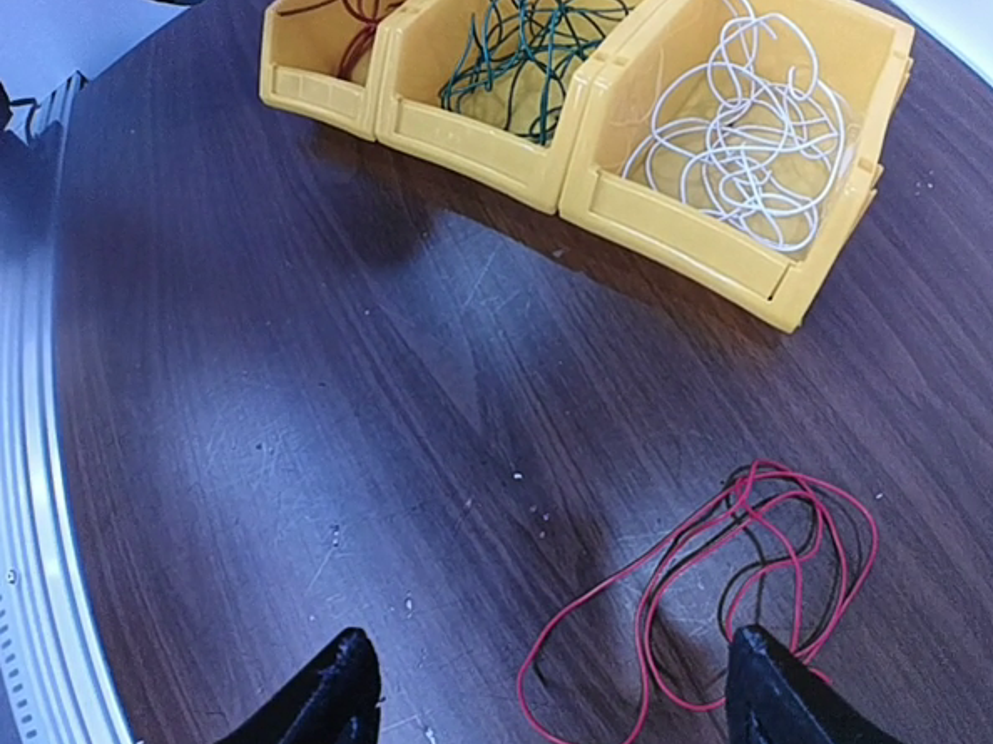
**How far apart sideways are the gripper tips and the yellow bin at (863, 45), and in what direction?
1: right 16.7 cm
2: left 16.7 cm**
1: right 16.7 cm

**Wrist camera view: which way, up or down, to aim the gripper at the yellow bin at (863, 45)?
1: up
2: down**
1: up

